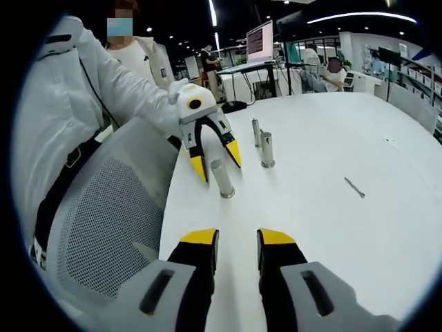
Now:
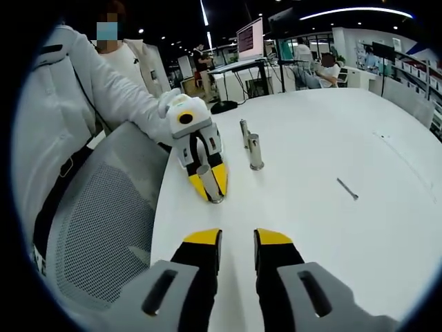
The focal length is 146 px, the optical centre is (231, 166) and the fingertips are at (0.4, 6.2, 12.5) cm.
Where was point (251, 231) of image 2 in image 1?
[254, 231]
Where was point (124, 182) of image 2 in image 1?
[131, 178]
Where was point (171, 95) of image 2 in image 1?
[180, 84]
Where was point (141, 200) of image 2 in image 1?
[147, 197]
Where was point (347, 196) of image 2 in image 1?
[354, 195]
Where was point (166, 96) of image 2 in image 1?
[175, 85]
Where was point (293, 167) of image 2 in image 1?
[302, 166]
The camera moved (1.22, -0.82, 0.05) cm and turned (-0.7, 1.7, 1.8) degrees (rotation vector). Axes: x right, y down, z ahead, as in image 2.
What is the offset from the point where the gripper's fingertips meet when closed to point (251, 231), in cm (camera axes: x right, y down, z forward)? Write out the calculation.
In image 1: (254, 231)
Lens distortion: small
Corrected for the turn = (254, 231) rotated by (0.7, -1.7, -1.8) degrees = (251, 228)
Parallax in y = 228 − 231 = -3 px, too small to triangulate
Estimated depth ≈ 17.9 cm
Right of the camera ≈ 2.7 cm
Down from the camera ≈ 8.6 cm
From the fingertips = (right, down, depth) − fingertips = (2.7, 8.6, 17.9) − (0.4, 6.2, 12.5) = (2.3, 2.4, 5.4) cm
Would closing now pinch that exact spot? no
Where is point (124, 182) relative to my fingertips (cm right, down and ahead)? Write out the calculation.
In image 1: (131, 178)
Lens distortion: too large to triangulate
Estimated depth ≈ 24.1 cm
Right of the camera ≈ -22.0 cm
Down from the camera ≈ 3.4 cm
From the fingertips = (right, down, depth) − fingertips = (-22.0, 3.4, 24.1) − (0.4, 6.2, 12.5) = (-22.4, -2.8, 11.6) cm
Would closing now pinch that exact spot? no
